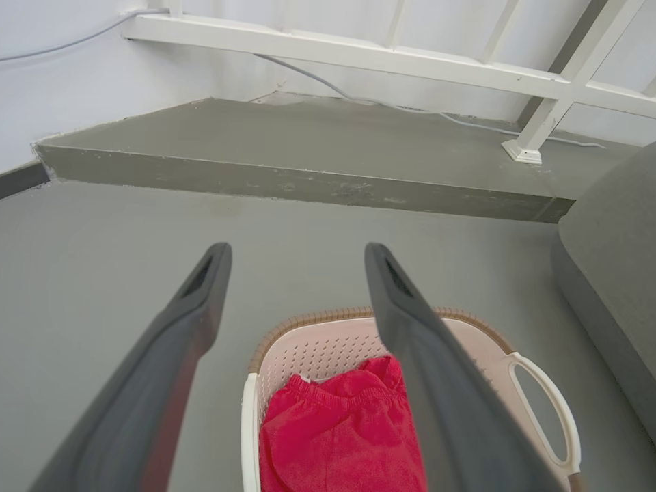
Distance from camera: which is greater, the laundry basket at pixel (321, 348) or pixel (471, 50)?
Pixel (471, 50)

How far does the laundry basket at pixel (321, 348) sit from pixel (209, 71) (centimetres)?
61.8 centimetres

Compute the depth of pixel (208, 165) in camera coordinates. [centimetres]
57.2 centimetres

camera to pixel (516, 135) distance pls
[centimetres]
86.8 centimetres

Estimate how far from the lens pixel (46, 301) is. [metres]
0.413 metres

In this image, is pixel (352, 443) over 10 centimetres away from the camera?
Yes

